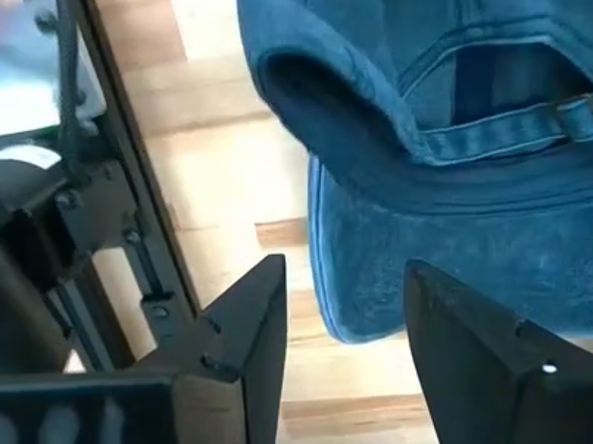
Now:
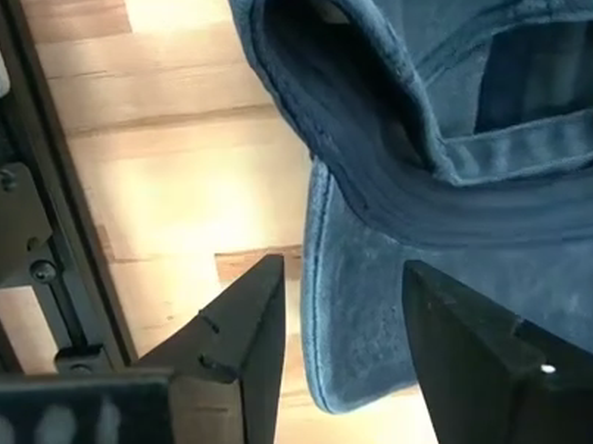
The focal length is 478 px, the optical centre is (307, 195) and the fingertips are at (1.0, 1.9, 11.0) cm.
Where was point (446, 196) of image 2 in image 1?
[426, 175]
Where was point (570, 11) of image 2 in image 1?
[499, 37]
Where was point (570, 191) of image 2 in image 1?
[534, 168]
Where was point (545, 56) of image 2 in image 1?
[504, 61]
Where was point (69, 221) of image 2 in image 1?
[148, 200]
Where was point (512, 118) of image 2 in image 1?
[483, 111]
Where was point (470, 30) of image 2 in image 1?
[439, 46]
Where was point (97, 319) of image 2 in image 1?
[169, 273]
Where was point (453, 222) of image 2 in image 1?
[435, 195]
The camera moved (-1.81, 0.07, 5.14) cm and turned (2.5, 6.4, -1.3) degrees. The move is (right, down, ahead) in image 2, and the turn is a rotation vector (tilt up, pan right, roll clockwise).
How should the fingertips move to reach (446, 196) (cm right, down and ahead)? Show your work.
In image 1: (426, 175)
Lens distortion: small
With the camera's turn undone = (426, 175) rotated by (-2.5, -6.4, 1.3) degrees = (371, 198)
Shift in x = 371 - 446 = -75 px
Pixels from centre = 371 - 307 = 64 px
Depth = (focal length · move right - pixels from centre · move ahead) / shift = (478 · (-1.81) - 64 · 5.14) / (-75) = (-865.18 - 328.96) / (-75) = -1194.14 / (-75) = 15.9 cm
Right of the camera = (x - centre x) · depth / focal length = (446 - 307) · 15.9 / 478 = 4.6 cm
Down from the camera = (y - centre y) · depth / focal length = (196 - 195) · 15.9 / 478 = 0.0 cm
Offset = (right, down, depth) - fingertips = (4.6, 0.0, 15.9) - (1.0, 1.9, 11.0) = (3.6, -1.9, 4.9) cm
Would closing now pinch that exact spot? no
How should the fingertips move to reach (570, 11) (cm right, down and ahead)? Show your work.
In image 1: (499, 37)
Lens distortion: small
With the camera's turn undone = (499, 37) rotated by (-2.5, -6.4, 1.3) degrees = (440, 69)
Shift in x = 440 - 570 = -130 px
Pixels from centre = 440 - 307 = 133 px
Depth = (focal length · move right - pixels from centre · move ahead) / shift = (478 · (-1.81) - 133 · 5.14) / (-130) = (-865.18 - 683.62) / (-130) = -1548.8 / (-130) = 11.9 cm
Right of the camera = (x - centre x) · depth / focal length = (570 - 307) · 11.9 / 478 = 6.5 cm
Down from the camera = (y - centre y) · depth / focal length = (11 - 195) · 11.9 / 478 = -4.6 cm
Offset = (right, down, depth) - fingertips = (6.5, -4.6, 11.9) - (1.0, 1.9, 11.0) = (5.5, -6.5, 0.9) cm
Would closing now pinch that exact spot? no
